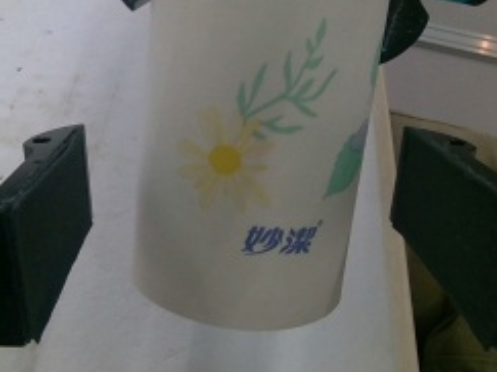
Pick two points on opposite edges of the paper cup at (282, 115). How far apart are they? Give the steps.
True span ≈ 4.5 cm
Edge pixels: (148, 109), (366, 119)
Span in pixels = √((366 - 148)² + (119 - 109)²) = 218 px
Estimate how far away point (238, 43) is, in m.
0.079
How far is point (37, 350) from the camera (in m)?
0.171
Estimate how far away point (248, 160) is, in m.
0.084
